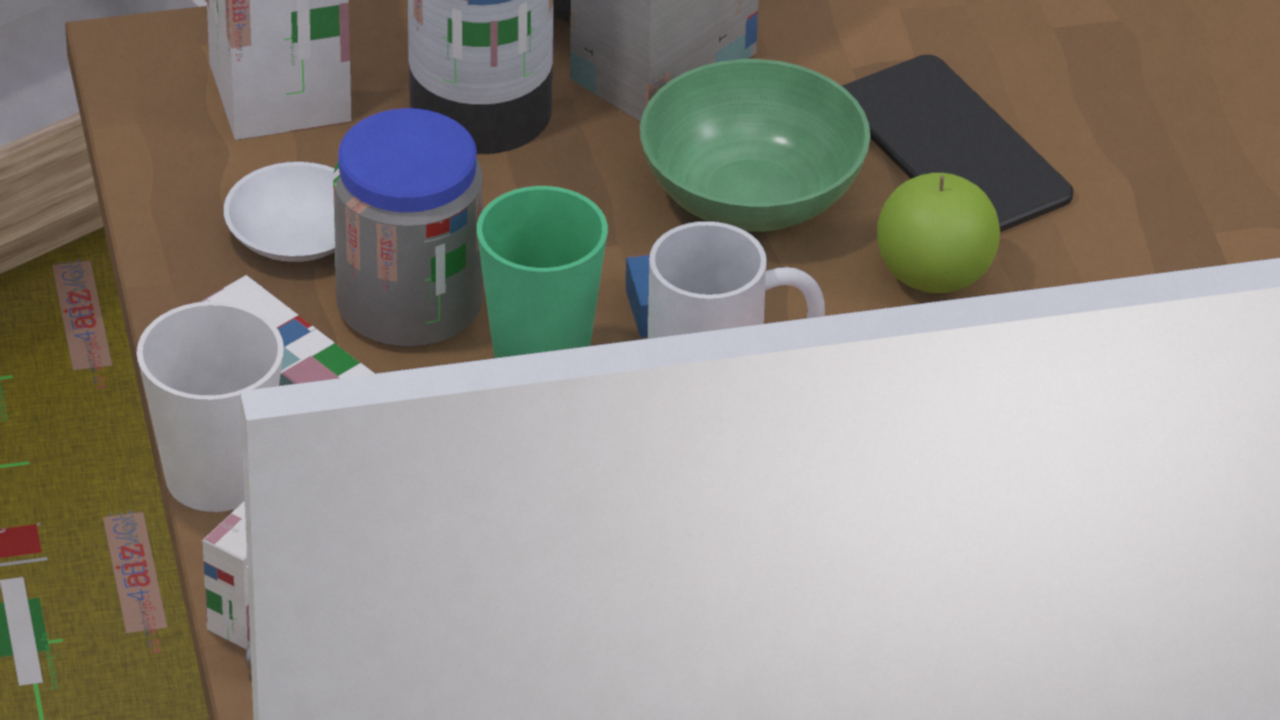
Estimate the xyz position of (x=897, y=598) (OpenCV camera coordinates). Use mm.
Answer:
(126, 116, 2760)

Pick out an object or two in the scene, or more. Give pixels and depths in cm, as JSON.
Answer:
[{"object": "jar", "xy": [407, 228], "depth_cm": 325.5}, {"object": "bowl", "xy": [284, 211], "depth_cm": 340.7}]

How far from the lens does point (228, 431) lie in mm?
3166

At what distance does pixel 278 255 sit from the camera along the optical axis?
3353 mm

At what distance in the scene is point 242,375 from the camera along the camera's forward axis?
322.4 cm

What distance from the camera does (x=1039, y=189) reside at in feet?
11.24

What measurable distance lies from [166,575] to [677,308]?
1.33 m

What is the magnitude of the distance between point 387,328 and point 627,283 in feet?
0.49

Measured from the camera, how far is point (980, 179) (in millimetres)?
3433

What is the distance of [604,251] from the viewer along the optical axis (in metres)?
3.24

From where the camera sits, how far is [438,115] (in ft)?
10.81

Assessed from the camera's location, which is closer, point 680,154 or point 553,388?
point 553,388

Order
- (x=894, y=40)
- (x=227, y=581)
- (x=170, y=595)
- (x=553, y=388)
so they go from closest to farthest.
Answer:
(x=553, y=388) < (x=227, y=581) < (x=894, y=40) < (x=170, y=595)

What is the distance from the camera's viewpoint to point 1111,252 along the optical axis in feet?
11.15

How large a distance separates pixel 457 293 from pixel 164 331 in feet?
0.64

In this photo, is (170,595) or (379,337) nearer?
(379,337)

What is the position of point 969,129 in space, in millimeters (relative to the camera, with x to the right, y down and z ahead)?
(202, -141, 3468)

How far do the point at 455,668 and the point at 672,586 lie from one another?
112 mm
